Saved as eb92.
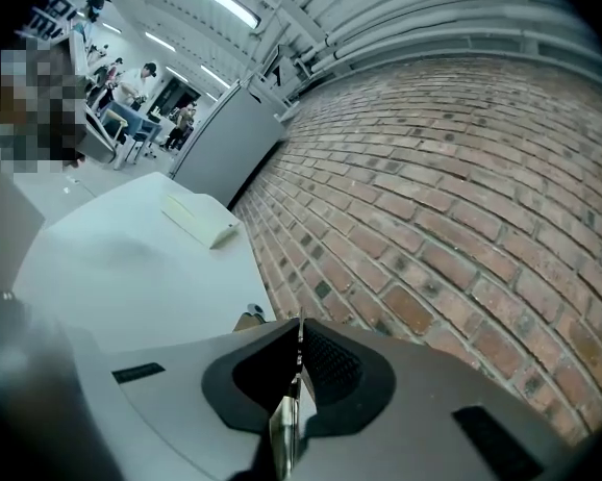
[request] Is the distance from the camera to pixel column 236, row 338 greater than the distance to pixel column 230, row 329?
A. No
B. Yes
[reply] A. No
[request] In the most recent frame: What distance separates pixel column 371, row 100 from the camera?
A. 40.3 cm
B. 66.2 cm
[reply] B. 66.2 cm
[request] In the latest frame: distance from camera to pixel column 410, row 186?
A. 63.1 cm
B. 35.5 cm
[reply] B. 35.5 cm
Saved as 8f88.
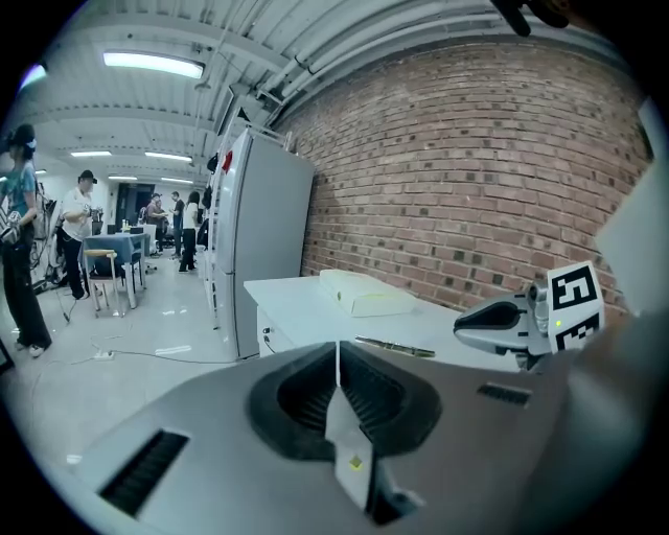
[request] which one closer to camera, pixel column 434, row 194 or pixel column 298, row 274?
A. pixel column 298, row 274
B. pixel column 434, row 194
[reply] B. pixel column 434, row 194
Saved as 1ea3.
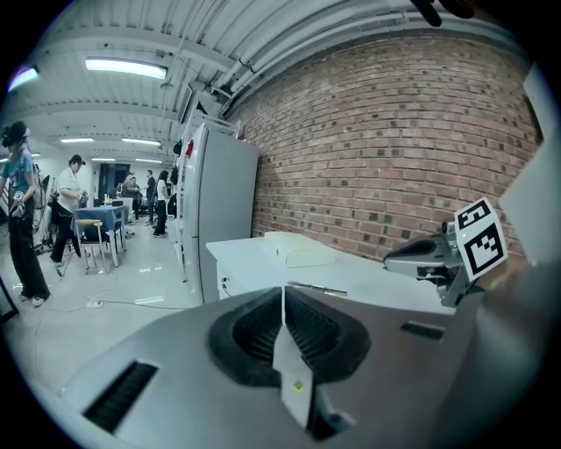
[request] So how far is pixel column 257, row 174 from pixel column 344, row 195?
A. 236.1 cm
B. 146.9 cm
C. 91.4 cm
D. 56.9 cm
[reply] C. 91.4 cm
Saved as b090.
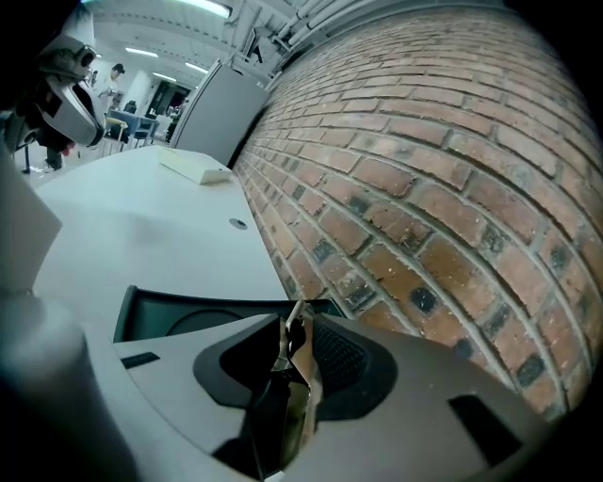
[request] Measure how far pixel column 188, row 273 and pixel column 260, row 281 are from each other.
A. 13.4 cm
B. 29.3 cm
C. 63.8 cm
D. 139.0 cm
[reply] A. 13.4 cm
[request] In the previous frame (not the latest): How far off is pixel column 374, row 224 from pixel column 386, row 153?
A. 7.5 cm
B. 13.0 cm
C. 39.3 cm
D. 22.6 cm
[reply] C. 39.3 cm
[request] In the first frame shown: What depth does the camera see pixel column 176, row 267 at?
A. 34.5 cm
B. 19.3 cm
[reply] A. 34.5 cm
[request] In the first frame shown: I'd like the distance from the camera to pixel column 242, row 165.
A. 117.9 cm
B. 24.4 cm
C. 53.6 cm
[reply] A. 117.9 cm
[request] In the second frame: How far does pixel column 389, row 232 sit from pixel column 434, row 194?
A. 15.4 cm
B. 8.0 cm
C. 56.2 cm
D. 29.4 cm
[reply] D. 29.4 cm
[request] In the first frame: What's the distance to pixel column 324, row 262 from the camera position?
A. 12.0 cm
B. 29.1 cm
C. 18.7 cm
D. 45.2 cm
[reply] D. 45.2 cm
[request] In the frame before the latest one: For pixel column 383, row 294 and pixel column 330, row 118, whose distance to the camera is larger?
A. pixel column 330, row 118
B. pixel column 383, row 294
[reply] A. pixel column 330, row 118
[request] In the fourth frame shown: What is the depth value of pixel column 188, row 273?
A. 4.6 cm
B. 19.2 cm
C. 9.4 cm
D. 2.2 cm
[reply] B. 19.2 cm
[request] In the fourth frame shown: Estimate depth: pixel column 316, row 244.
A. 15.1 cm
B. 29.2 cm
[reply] B. 29.2 cm
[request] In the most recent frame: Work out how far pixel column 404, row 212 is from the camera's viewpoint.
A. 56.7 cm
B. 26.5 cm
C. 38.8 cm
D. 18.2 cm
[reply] D. 18.2 cm
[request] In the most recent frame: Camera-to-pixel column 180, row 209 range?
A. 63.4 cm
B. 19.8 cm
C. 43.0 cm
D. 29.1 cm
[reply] D. 29.1 cm
